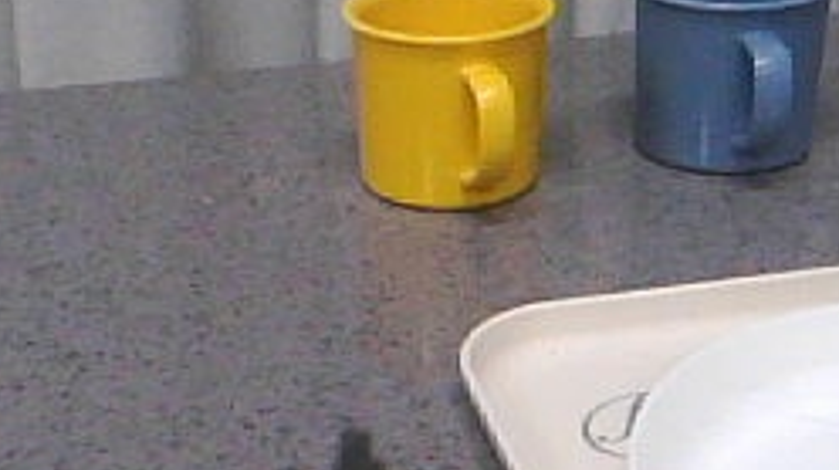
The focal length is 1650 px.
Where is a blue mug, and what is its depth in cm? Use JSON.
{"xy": [725, 15], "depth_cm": 58.3}
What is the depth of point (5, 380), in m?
0.492
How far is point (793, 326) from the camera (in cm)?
46.3
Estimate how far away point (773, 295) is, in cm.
50.5
